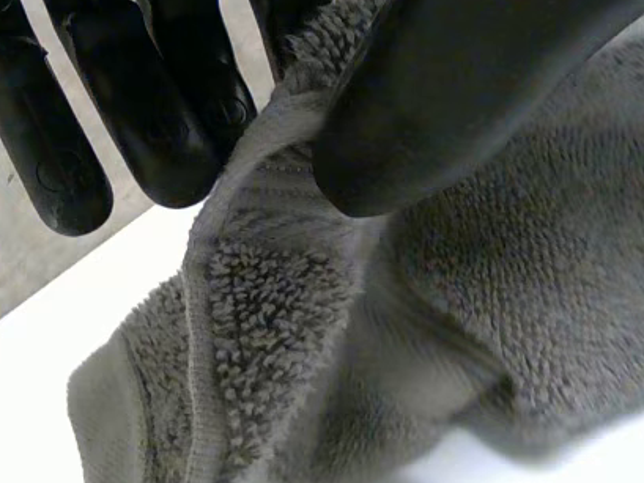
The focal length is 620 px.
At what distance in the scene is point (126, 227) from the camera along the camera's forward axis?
0.58 m

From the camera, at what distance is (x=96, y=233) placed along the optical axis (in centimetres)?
57.4

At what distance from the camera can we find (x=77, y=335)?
42.3 centimetres

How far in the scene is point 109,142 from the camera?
56.3cm

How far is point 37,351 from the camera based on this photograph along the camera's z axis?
434 millimetres

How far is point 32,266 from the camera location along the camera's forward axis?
547 millimetres

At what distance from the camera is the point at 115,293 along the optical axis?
18.01 inches

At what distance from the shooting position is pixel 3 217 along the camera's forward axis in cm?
52.6

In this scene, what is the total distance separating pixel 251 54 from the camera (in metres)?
0.63
